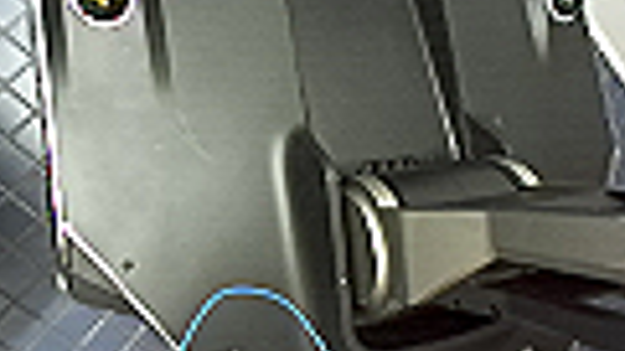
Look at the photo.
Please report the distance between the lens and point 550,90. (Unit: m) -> Estimated at 0.575 metres.
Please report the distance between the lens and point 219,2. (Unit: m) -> Estimated at 0.435 metres.
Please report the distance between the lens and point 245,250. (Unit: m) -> Estimated at 0.408 metres.
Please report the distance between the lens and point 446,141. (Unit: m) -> Estimated at 0.537 metres.
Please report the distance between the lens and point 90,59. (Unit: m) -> Estimated at 0.381 metres.
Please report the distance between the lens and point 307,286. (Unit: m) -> Estimated at 0.418 metres.
